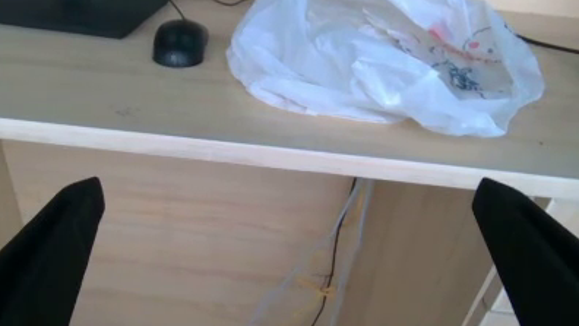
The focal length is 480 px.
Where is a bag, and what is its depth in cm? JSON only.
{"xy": [366, 43], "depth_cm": 34.7}
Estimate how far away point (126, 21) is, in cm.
54.3
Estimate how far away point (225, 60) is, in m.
0.486
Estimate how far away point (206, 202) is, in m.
0.949
